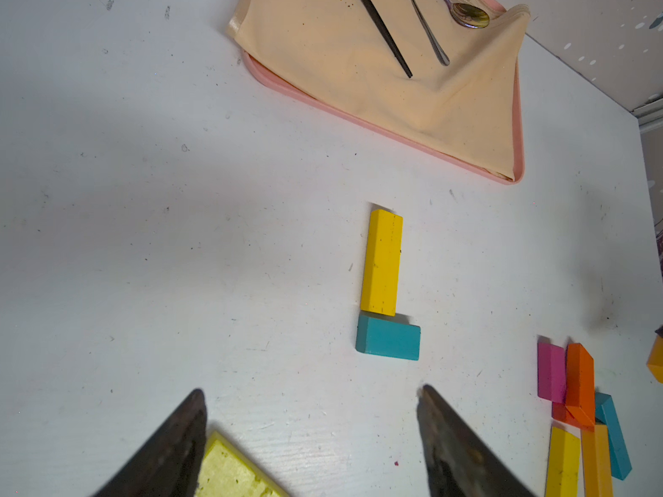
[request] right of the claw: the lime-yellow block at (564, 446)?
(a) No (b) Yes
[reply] b
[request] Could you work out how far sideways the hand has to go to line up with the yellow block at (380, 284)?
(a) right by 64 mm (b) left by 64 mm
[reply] a
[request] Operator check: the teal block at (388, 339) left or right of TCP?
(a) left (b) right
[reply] b
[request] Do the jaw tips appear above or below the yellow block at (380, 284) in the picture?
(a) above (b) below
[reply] b
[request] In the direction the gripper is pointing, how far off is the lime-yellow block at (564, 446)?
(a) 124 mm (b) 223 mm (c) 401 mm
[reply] a
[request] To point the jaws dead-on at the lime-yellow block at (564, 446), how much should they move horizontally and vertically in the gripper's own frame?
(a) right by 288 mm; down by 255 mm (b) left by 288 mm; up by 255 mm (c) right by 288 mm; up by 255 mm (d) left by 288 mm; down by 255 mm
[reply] a
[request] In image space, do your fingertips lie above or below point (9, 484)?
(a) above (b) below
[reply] a
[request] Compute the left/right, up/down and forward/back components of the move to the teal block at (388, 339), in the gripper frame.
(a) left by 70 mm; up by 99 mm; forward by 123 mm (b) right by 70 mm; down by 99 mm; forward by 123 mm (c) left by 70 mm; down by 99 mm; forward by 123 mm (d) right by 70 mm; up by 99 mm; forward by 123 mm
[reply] b
